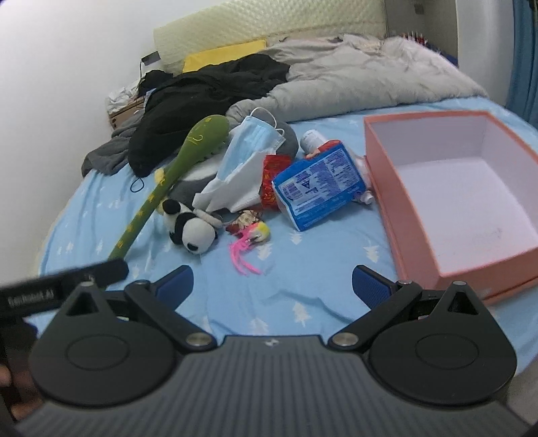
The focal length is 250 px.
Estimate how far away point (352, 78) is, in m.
0.636
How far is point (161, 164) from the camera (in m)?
0.709
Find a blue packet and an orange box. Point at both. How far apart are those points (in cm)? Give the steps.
Blue packet: pixel (318, 185), depth ≈ 39.6 cm
Orange box: pixel (454, 179), depth ≈ 40.7 cm
Gap across the image ≈ 29.5 cm
Depth gap = 40.7 - 39.6 = 1.1 cm
Total distance = √(gap across the image² + depth gap²) = √(29.5² + 1.1²) = 29.5 cm
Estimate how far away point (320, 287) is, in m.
0.326
